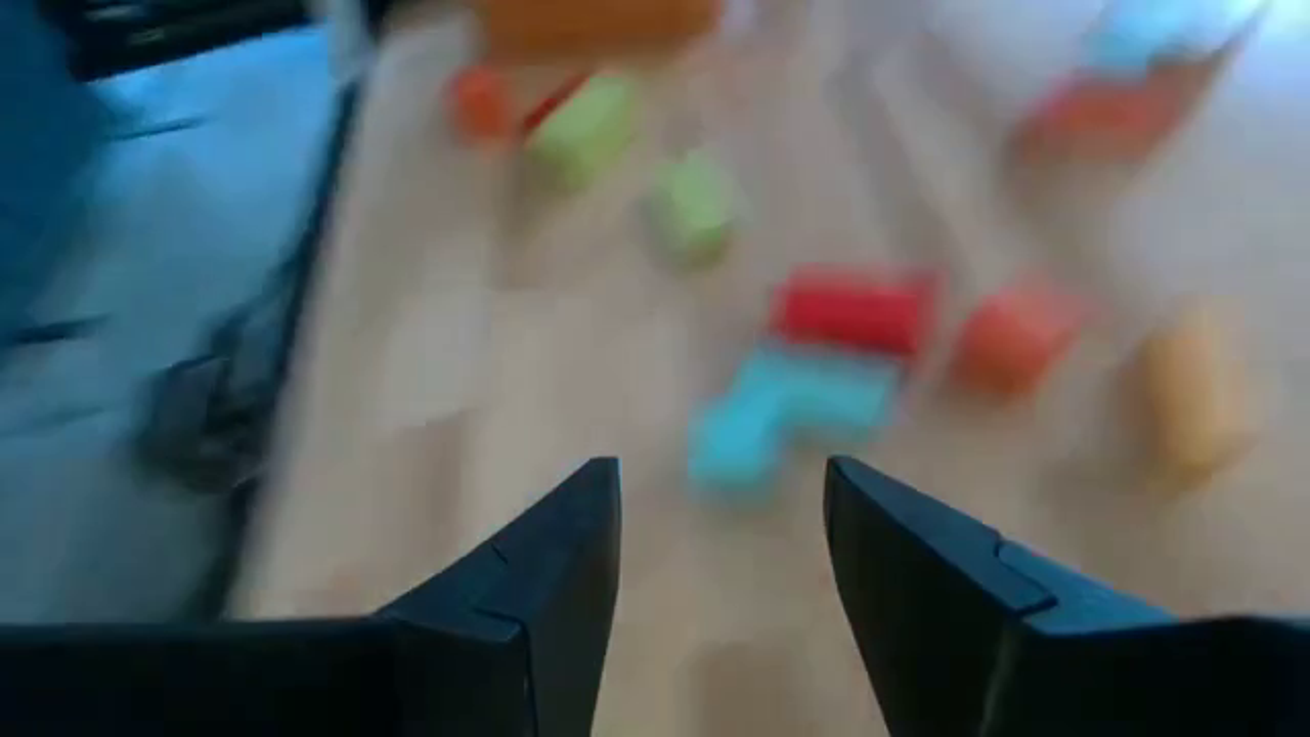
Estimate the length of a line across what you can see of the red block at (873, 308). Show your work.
Real span ≈ 6.0 cm
Edges: (779, 294), (932, 318)
Span in the image = √((932 − 779)² + (318 − 294)²) = 155 px
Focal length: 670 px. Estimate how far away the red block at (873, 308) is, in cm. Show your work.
Distance from the camera = focal length × real span / span in the image = 670 × 6.0 / 155 = 25.9 cm
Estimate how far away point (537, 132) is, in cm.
37.3
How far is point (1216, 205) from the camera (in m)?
0.286
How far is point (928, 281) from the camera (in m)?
0.270
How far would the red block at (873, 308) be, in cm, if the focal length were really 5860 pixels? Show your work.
Distance from the camera = focal length × real span / span in the image = 5860 × 6.0 / 155 = 226.8 cm
